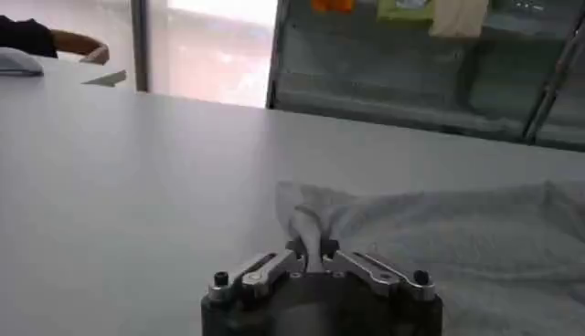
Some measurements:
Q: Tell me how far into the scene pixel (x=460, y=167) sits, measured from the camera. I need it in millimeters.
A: ~459 millimeters
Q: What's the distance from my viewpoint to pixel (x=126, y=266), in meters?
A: ~0.189 meters
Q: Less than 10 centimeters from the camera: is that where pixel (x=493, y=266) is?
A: No
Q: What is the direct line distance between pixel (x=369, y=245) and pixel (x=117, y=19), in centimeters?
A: ~181.6 centimeters
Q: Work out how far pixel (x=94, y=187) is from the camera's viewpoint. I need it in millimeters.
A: ~260 millimeters
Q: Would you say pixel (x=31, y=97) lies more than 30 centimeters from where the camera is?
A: Yes
